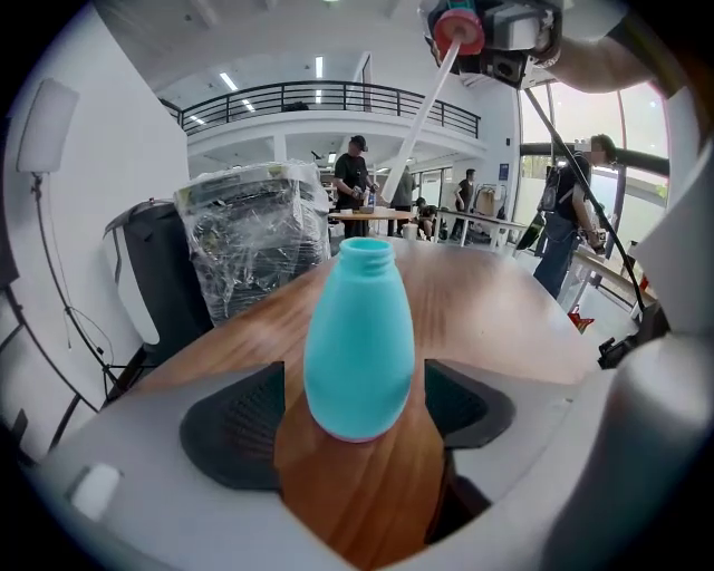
Query: Tell me how far into the scene the teal spray bottle sits, measured from the camera.
Result: Around 0.07 meters
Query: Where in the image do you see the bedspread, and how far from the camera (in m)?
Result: This photo doesn't show any bedspread.
